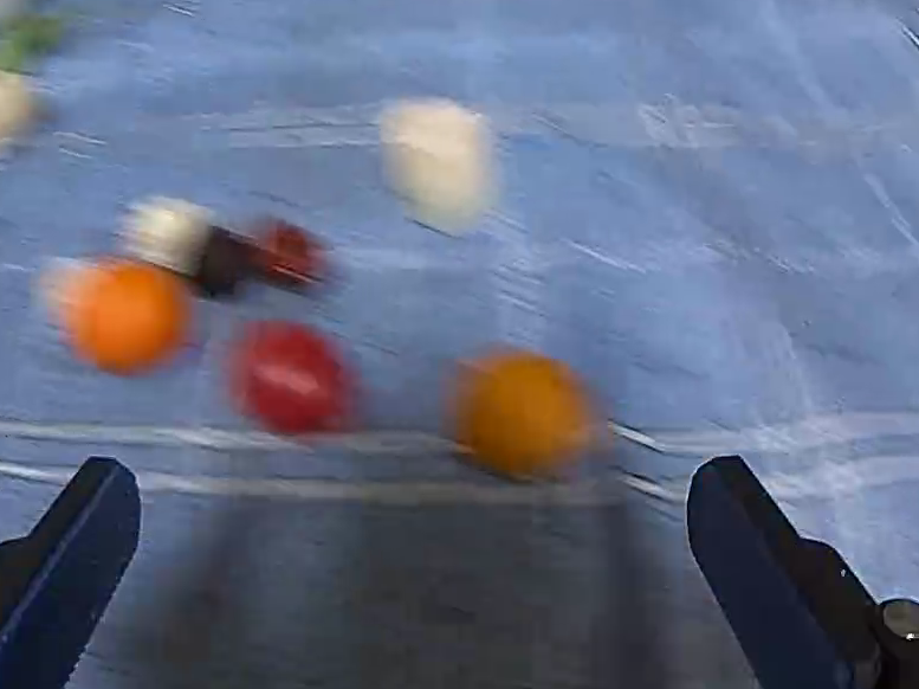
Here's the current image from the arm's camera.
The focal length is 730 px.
> Which way should the small orange at 125,313 slide to get closer to the centre of the photo, right or left?
right
> If the photo were flipped vertically, which side would the small orange at 125,313 be on, right or left?
left
